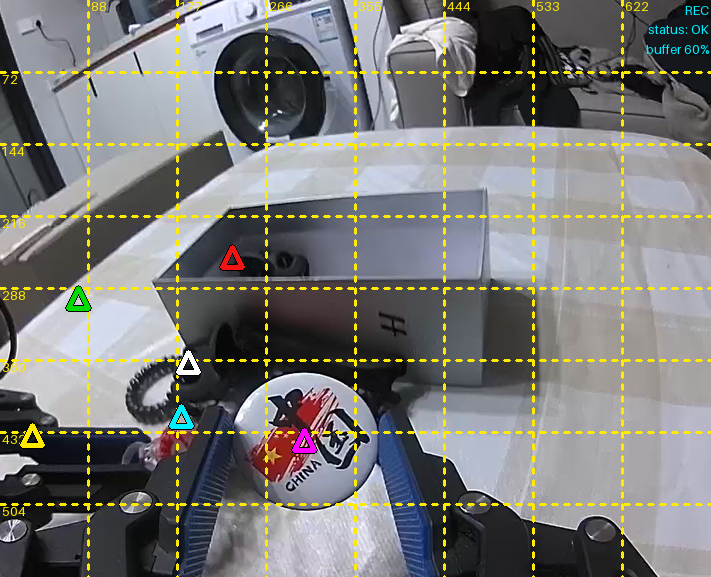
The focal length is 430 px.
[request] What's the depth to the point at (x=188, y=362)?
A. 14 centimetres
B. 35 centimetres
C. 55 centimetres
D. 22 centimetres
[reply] D
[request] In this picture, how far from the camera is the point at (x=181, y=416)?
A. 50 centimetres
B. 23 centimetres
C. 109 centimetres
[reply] B
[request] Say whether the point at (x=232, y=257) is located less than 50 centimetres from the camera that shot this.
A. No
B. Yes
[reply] B
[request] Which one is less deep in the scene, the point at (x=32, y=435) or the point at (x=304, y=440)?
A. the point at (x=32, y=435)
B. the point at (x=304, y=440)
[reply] B
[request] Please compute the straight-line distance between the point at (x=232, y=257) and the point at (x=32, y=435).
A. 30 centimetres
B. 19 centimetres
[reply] B
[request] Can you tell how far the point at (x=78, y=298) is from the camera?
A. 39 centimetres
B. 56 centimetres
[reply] A
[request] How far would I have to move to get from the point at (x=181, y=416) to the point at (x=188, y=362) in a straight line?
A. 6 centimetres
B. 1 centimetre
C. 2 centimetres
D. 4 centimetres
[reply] D
